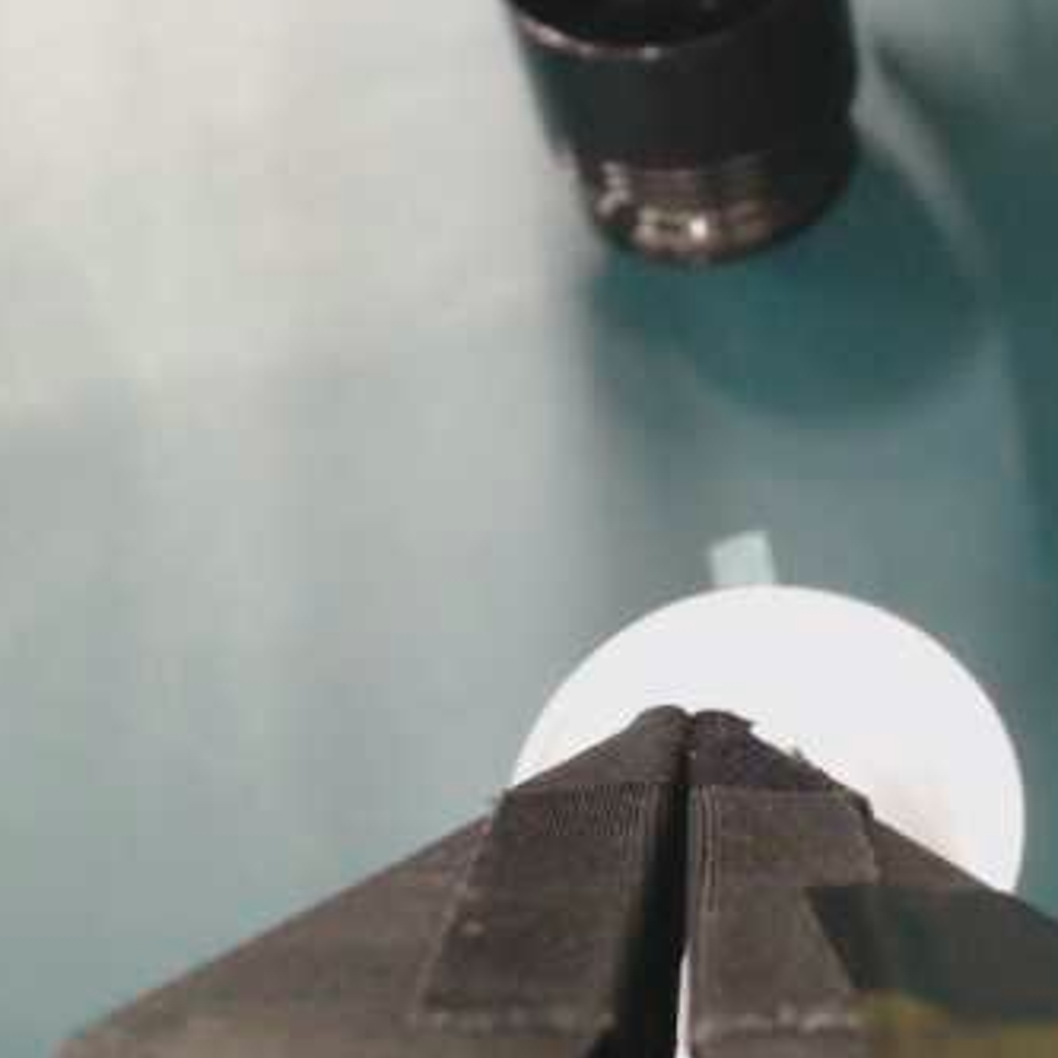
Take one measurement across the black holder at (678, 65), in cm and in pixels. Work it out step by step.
Physical size ≈ 6.9 cm
Opposite edges: (535, 90), (856, 90)
Size in pixels = 856 - 535 = 321 px
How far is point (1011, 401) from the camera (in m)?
0.414
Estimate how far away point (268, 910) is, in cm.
38.1
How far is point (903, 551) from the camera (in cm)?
40.1
